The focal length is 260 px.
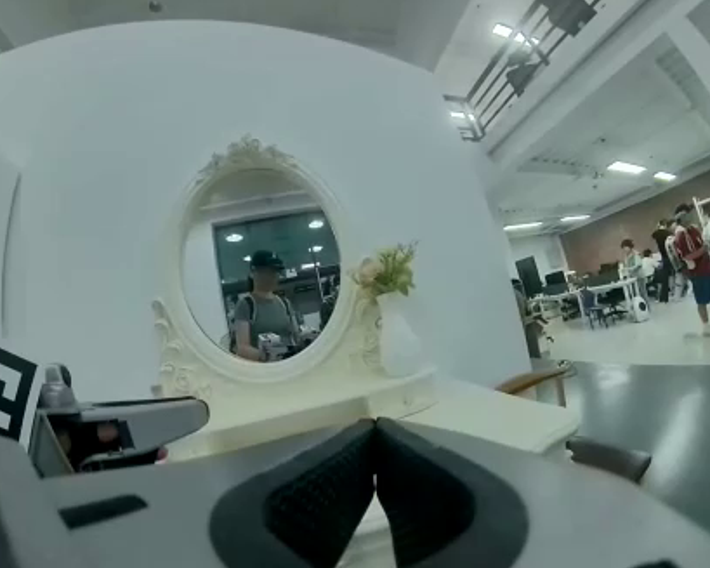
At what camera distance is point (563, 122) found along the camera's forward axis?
1921 millimetres

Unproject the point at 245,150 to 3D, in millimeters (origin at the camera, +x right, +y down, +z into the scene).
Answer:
(-324, -392, 702)

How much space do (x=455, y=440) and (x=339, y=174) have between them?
0.795m

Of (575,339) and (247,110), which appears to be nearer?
(247,110)

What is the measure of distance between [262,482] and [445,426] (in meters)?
0.489

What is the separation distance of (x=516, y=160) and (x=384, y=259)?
2.964 m

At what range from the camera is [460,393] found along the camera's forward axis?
603mm

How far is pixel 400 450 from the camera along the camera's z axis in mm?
84

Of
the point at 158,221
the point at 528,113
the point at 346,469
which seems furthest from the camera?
the point at 528,113

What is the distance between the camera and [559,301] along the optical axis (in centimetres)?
385.0

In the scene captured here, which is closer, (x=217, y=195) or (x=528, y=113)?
(x=217, y=195)

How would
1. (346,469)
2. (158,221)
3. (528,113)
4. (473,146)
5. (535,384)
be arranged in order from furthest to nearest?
(473,146), (528,113), (535,384), (158,221), (346,469)

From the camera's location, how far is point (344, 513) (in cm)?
7.8

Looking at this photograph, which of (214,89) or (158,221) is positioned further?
(214,89)

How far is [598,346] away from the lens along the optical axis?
2576 millimetres

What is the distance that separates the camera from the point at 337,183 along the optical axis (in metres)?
0.761

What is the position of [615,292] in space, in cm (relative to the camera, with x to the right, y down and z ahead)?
(433.5, 11.6, 320.2)

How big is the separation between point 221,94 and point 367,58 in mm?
620

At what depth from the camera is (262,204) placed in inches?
29.21

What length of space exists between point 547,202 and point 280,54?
4461mm

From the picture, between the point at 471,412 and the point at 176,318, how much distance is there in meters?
0.738

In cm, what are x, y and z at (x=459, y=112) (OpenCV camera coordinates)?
(133.8, -228.8, 295.2)

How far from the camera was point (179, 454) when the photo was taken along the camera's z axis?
457 millimetres
